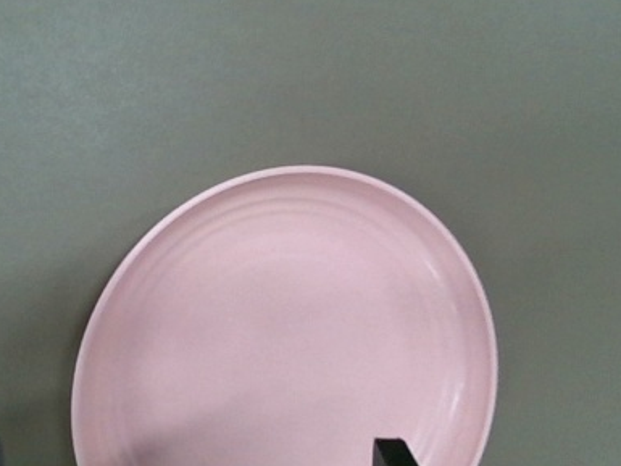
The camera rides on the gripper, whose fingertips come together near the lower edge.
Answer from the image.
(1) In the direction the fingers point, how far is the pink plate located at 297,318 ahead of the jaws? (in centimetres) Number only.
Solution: 13.1
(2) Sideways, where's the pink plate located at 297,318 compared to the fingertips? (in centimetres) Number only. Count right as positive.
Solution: 4.2
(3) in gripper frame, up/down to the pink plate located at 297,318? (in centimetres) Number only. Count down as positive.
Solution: -0.3
